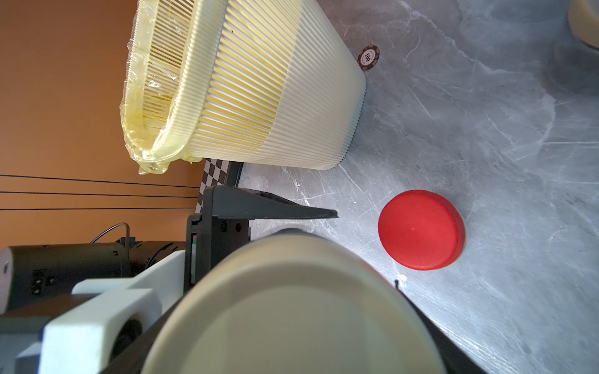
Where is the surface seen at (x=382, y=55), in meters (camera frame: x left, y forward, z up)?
(-0.156, 0.365, 0.206)

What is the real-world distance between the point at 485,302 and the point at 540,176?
151 millimetres

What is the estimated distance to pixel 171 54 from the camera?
0.33 metres

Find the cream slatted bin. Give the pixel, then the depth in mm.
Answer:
[242, 90], 192 mm

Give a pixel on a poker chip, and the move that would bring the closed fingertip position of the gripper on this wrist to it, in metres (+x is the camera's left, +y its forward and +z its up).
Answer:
(368, 58), offset (-0.136, 0.285, 0.260)

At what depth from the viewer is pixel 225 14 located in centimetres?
15.8

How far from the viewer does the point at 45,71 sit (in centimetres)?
47.2

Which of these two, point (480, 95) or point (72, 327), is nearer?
point (72, 327)

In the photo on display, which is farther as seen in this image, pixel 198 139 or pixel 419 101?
pixel 419 101

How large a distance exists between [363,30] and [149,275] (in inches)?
18.48

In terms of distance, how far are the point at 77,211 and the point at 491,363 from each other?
2.872 ft

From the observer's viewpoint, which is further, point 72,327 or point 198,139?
point 198,139

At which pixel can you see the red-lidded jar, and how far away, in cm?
(421, 230), 18.9 cm

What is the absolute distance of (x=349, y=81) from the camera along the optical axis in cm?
33.0

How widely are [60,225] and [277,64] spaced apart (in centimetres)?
70.1

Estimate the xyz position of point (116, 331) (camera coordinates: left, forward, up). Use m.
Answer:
(0.063, 0.076, -0.050)

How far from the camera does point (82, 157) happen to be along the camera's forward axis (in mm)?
544

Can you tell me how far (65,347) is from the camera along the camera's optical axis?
68 millimetres

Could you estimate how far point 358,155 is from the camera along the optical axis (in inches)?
15.01

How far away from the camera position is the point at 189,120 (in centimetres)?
16.8
